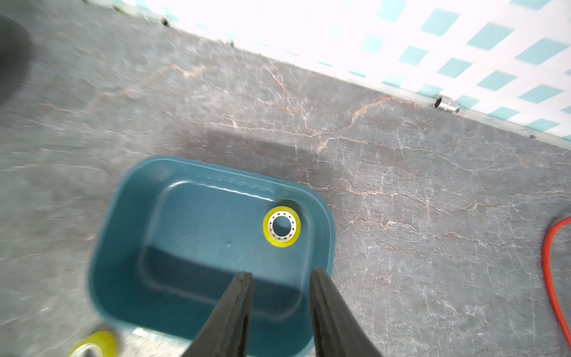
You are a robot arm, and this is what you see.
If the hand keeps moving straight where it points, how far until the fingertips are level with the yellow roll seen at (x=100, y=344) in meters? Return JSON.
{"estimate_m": 0.064}
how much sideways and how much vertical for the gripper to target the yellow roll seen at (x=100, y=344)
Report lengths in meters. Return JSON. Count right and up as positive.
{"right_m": -0.217, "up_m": -0.188}
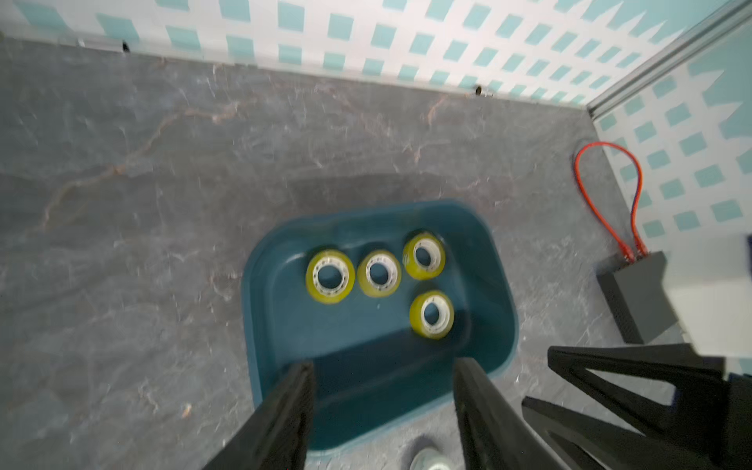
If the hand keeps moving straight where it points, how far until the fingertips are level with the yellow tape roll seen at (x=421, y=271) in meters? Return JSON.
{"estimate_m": 0.187}
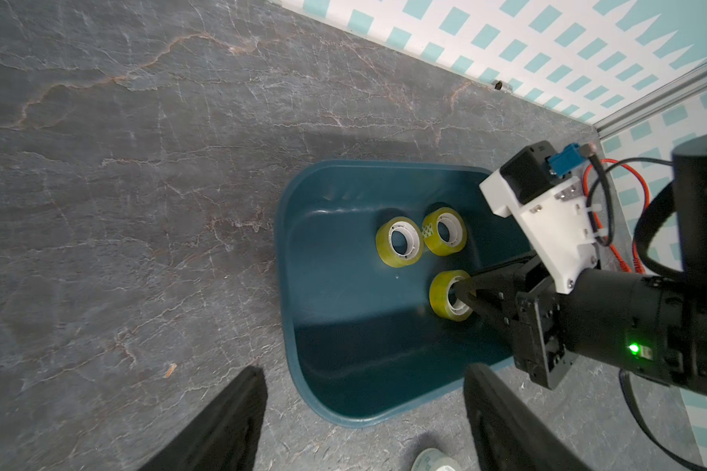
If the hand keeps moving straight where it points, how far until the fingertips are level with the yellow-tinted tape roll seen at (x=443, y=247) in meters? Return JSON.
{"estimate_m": 0.184}
